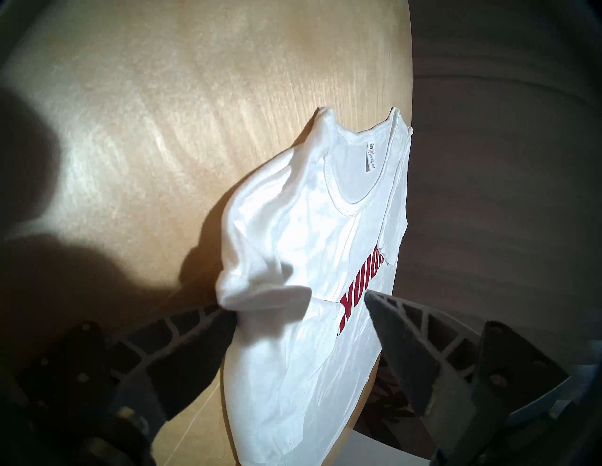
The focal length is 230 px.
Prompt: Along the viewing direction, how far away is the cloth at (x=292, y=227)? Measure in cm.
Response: 14.2 centimetres

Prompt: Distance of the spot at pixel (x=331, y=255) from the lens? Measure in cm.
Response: 20.2 centimetres

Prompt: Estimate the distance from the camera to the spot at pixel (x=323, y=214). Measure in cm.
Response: 17.4 centimetres

